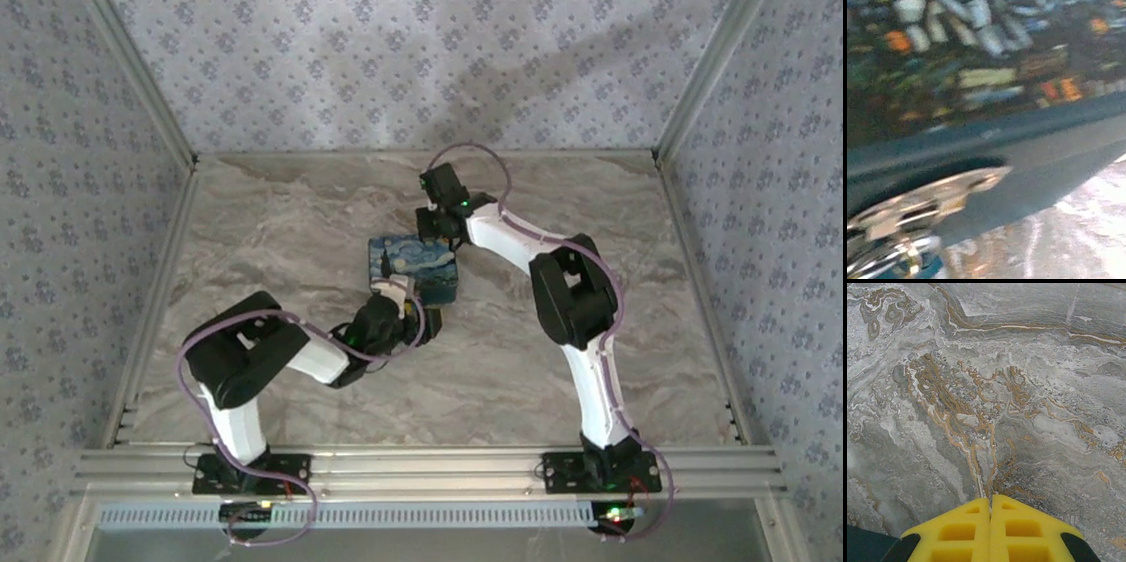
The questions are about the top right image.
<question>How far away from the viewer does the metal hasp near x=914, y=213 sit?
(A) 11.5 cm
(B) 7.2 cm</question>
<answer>(B) 7.2 cm</answer>
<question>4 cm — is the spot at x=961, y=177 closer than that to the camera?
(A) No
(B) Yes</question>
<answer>(A) No</answer>
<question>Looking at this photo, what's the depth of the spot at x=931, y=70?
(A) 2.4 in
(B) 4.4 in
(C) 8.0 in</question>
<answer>(A) 2.4 in</answer>
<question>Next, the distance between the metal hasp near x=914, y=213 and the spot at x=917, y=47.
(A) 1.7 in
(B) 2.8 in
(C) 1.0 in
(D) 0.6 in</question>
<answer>(C) 1.0 in</answer>
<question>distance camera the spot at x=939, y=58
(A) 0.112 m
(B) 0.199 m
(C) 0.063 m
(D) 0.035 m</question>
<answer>(C) 0.063 m</answer>
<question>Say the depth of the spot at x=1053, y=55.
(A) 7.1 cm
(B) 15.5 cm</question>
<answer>(A) 7.1 cm</answer>
